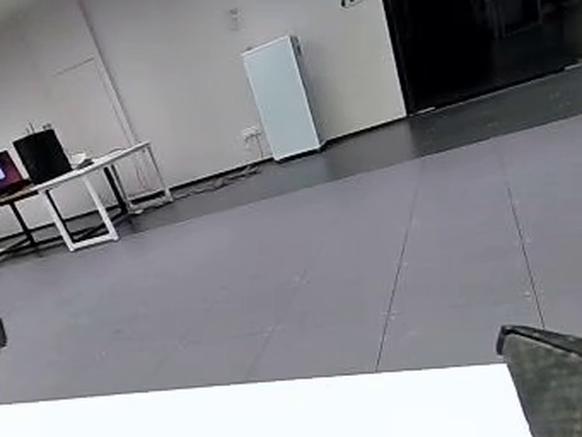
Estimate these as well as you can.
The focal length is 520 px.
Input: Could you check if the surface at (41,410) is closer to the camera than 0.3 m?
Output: no
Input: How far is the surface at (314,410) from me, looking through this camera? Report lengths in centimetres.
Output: around 35.7 cm
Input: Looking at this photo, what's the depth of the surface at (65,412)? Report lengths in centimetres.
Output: around 46.6 cm
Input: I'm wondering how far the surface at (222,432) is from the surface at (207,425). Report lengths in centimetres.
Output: around 1.9 cm
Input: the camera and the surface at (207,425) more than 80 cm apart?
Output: no
